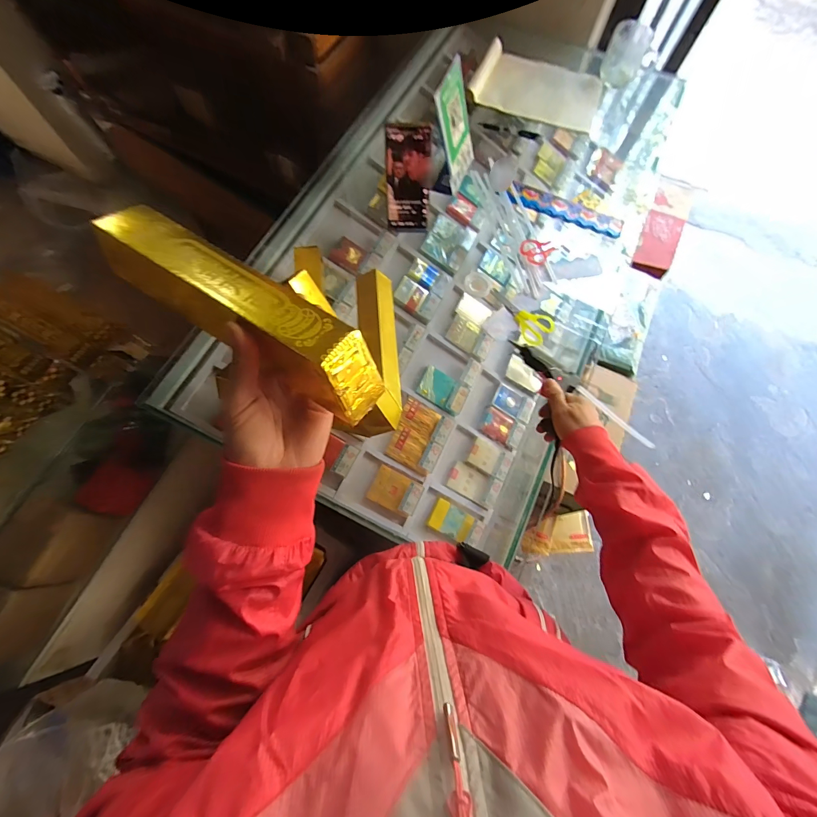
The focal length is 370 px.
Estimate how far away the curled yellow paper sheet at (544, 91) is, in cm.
80.4
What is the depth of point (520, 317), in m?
0.622
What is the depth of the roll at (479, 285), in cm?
66.5
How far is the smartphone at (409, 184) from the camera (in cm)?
62.6
